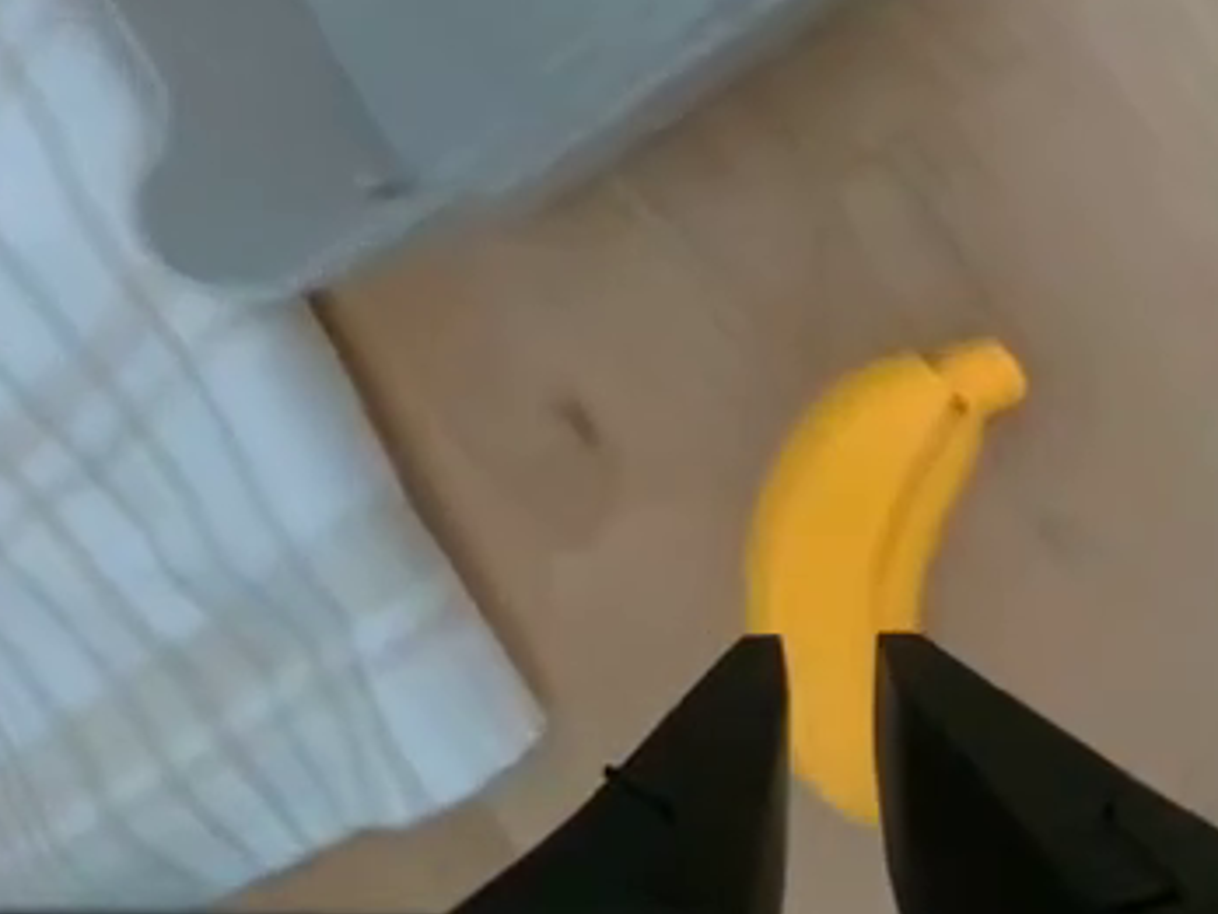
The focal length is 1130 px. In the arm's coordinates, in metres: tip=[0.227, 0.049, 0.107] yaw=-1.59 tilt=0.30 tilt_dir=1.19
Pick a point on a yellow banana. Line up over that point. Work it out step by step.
Yellow banana: at (869, 534)
Where the gripper would land: (919, 478)
Offset right in the image ≈ -0.008 m
Offset up in the image ≈ -0.010 m
Image right, in the arm's axes = (cos(yaw), sin(yaw)) = (cos(-1.59), sin(-1.59)) = (-0.019, -1.000)
Image up, in the arm's axes = (-sin(yaw), cos(yaw)) = (1.000, -0.019)
Move = offset right · image right + offset up · image up = -0.008 · (-0.019, -1.000) + (-0.010) · (1.000, -0.019) = (-0.010, 0.008) m
Target = tip + move = (0.227, 0.049) + (-0.010, 0.008) = (0.217, 0.057) m
Length of the move = √((-0.010)² + 0.008²) = 0.013 m
Lined up already (within 0.02 m)? 0.013 < 0.02, so yes
